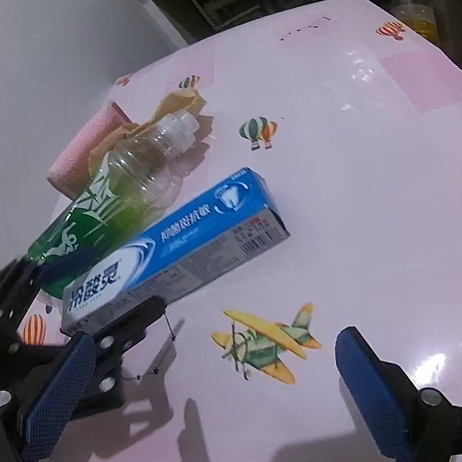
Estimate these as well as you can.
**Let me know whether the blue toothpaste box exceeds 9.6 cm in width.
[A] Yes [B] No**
B

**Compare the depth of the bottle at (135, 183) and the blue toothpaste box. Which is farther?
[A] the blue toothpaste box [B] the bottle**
B

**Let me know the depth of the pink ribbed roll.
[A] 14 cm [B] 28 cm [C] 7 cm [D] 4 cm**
B

